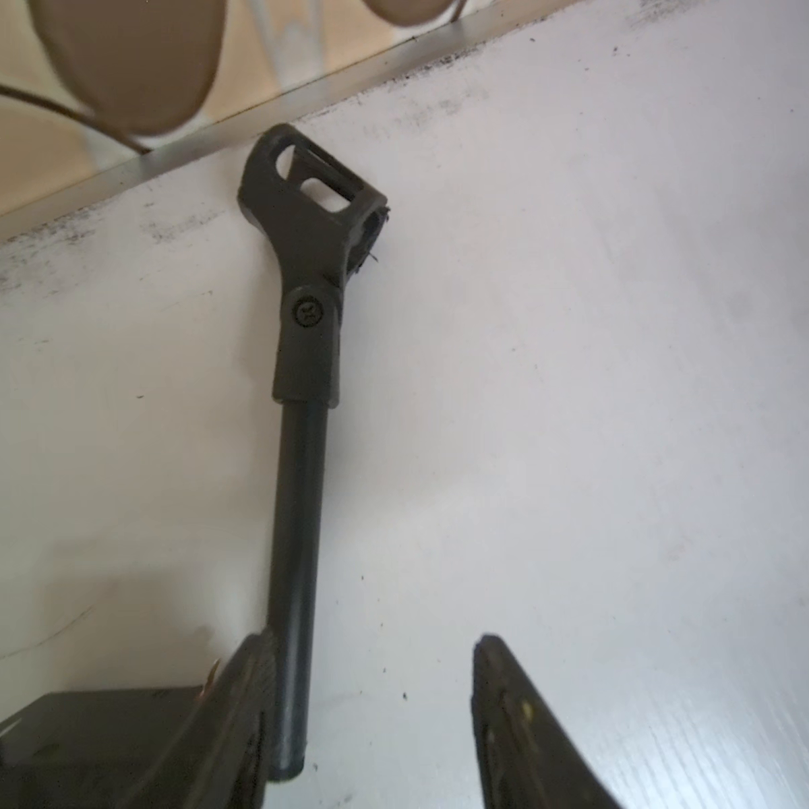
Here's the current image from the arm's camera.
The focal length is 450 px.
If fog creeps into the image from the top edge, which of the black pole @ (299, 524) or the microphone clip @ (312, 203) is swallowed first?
the microphone clip
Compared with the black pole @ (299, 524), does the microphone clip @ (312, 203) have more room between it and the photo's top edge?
no
